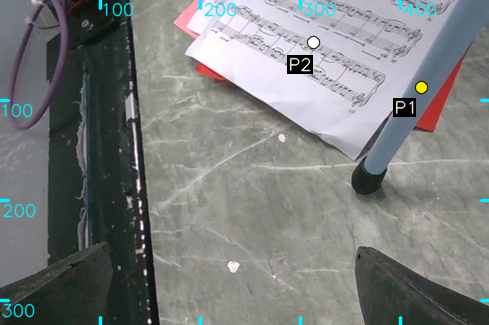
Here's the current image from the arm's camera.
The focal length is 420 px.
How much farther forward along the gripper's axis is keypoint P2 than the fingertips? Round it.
roughly 9 inches
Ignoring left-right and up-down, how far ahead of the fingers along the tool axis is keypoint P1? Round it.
roughly 3 inches
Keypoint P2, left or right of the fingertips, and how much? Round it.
2 inches right
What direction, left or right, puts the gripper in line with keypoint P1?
right
